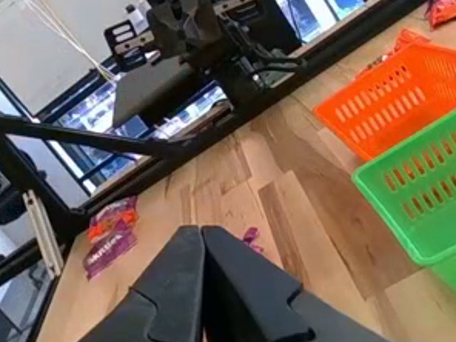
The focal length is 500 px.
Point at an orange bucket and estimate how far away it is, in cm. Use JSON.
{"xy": [430, 77], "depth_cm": 45.0}
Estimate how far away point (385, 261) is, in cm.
34.5
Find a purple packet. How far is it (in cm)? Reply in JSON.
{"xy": [117, 242], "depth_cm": 67.8}
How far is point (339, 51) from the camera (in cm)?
71.9
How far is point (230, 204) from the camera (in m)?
0.570
